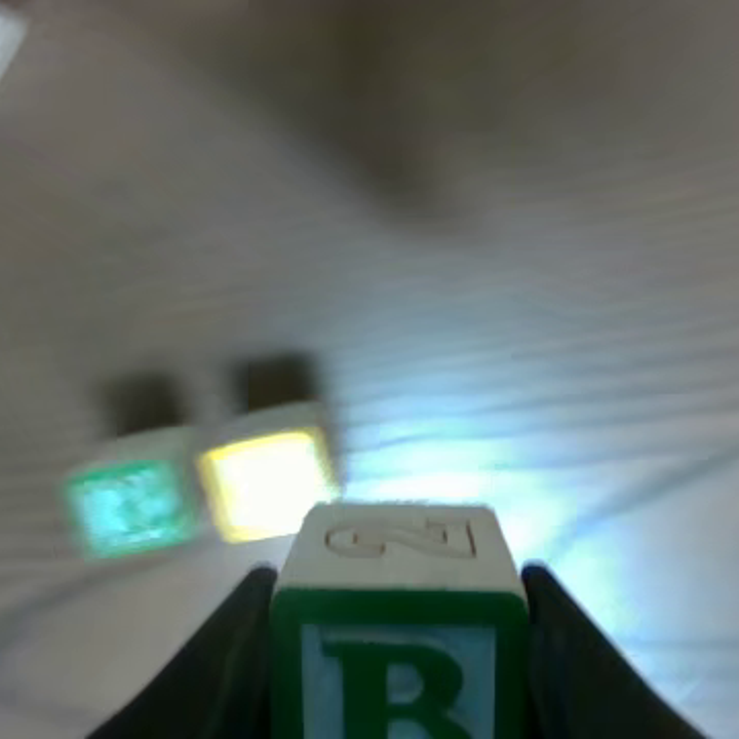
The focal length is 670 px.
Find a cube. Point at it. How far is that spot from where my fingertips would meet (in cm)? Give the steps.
Where the fingertips would meet: at (378, 607), depth: about 9.5 cm
Cube: at (401, 596), depth: about 7.3 cm
Forward = object depth - fingertip depth = 7.3 - 9.5 = -2.2 cm
Right of the fingertips: about 0.3 cm
Down from the fingertips: about -0.9 cm
Straight-line distance = sqrt(forward^2 + right^2 + down^2) = sqrt((-2.2)^2 + 0.3^2 + (-0.9)^2) = 2.4 cm
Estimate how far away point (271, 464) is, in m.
0.19
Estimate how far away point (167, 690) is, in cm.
6.3
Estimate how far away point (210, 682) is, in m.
0.07
